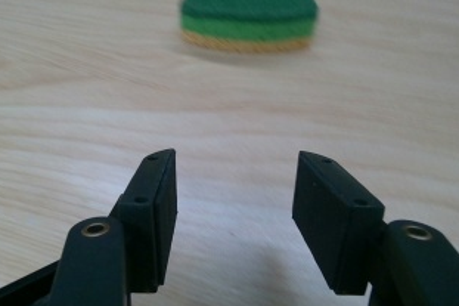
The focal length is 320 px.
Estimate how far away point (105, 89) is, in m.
0.175
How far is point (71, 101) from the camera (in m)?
0.170
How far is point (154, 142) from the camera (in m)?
0.156
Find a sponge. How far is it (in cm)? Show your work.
Pixel: (235, 19)
Endpoints: (182, 20), (315, 20)
Size in pixels = 315 - 182 = 133 px
Real size ≈ 7.4 cm
Depth = focal length × real size / size in pixels = 320 × 7.4 / 133 = 17.8 cm
